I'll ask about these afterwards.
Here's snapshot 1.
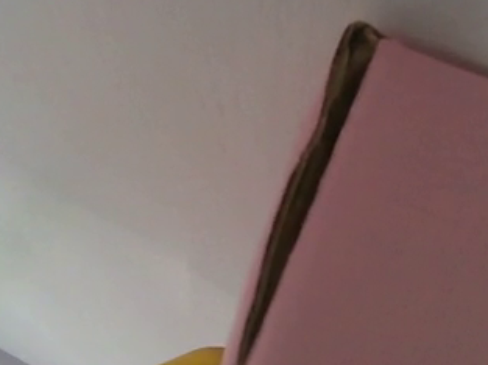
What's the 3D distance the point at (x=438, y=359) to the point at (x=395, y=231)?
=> 1.1 centimetres
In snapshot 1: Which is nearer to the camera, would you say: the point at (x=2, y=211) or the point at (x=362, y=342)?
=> The point at (x=362, y=342)
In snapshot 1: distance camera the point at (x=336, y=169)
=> 5.6 centimetres
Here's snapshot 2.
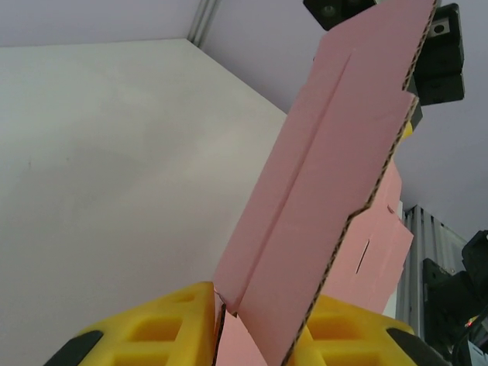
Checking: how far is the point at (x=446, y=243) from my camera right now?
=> 68.2 centimetres
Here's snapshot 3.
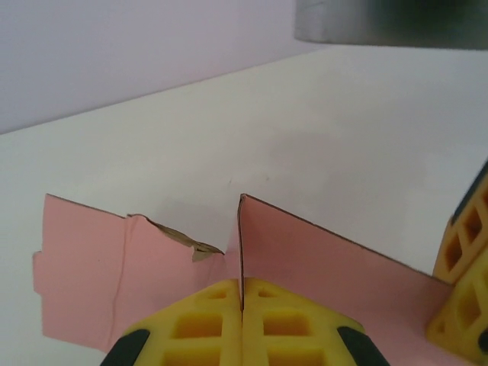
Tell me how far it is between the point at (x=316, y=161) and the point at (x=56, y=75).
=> 36.4 centimetres
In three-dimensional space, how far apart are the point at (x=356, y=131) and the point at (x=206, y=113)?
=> 19.7 centimetres
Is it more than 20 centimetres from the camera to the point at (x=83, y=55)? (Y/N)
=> Y
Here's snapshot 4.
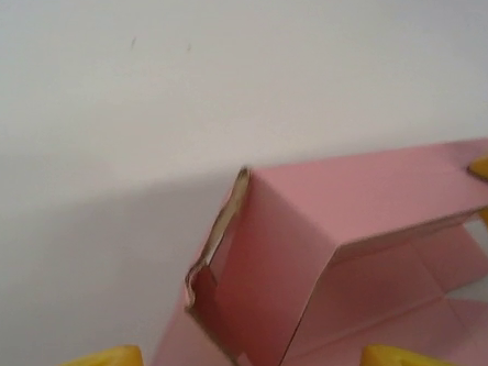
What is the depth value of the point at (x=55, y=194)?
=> 21.2 centimetres
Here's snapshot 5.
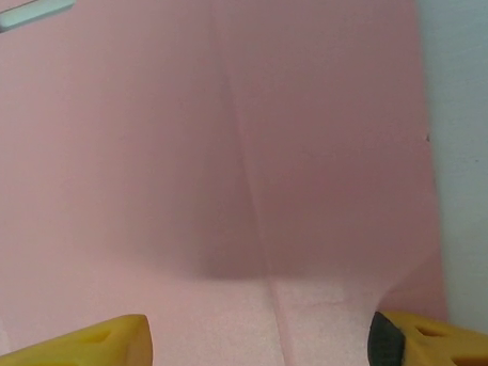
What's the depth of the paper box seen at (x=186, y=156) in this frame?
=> 9.1 centimetres
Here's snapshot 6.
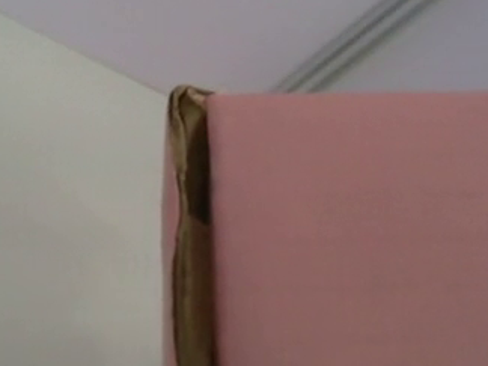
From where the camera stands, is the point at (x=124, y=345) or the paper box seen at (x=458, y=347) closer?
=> The paper box seen at (x=458, y=347)
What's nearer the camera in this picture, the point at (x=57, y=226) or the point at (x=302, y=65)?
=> The point at (x=57, y=226)
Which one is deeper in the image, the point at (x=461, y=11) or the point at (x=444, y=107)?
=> The point at (x=461, y=11)
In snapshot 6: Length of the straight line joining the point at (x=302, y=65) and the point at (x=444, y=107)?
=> 71.9 centimetres
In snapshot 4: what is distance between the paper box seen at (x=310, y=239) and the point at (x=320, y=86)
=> 26.3 centimetres
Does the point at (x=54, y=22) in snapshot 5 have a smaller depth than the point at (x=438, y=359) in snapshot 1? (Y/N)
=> N
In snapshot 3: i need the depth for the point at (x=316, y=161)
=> 33.1 centimetres
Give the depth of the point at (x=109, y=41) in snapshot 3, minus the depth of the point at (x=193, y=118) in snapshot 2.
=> -16.5 centimetres
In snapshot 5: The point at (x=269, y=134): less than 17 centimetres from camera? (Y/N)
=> Y
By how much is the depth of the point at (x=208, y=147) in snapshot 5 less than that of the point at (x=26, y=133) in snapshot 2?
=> 27.3 centimetres
